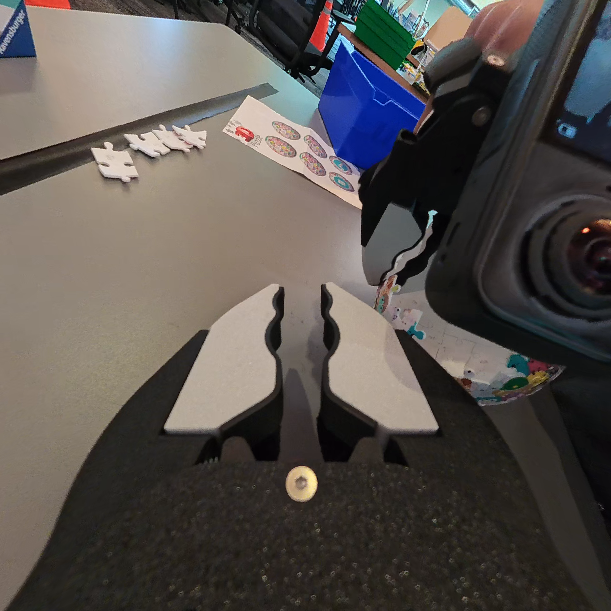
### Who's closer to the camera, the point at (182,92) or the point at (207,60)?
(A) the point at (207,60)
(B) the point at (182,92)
(B)

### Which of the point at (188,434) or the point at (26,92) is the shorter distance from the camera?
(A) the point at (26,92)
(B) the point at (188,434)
(B)

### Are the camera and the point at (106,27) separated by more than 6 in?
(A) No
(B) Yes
(B)

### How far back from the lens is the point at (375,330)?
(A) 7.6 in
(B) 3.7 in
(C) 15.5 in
(B)

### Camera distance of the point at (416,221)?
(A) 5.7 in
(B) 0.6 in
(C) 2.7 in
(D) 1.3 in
(A)

